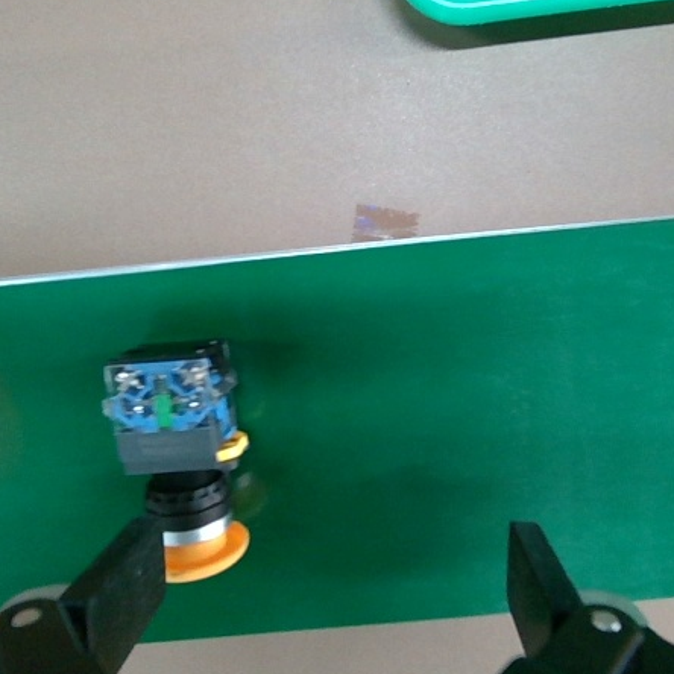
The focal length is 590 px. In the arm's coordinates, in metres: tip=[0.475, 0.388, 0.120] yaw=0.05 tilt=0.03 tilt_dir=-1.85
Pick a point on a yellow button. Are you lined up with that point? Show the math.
Yellow button: pixel (172, 448)
Going straight down, the gripper lands at: (351, 460)
Error right in the image: about -0.056 m
Error up in the image: about 0.016 m
Image right, in the arm's axes = (cos(yaw), sin(yaw)) = (cos(0.05), sin(0.05)) = (0.999, 0.050)
Image up, in the arm's axes = (-sin(yaw), cos(yaw)) = (-0.050, 0.999)
Move = error right * image right + error up * image up = -0.056 * (0.999, 0.050) + 0.016 * (-0.050, 0.999) = (-0.057, 0.013) m
Goal = tip + move = (0.475, 0.388) + (-0.057, 0.013) = (0.418, 0.401) m
Length of the move = sqrt((-0.057)^2 + 0.013^2) = 0.058 m
Lined up (within 0.02 m)? 0.058 >= 0.02, so no
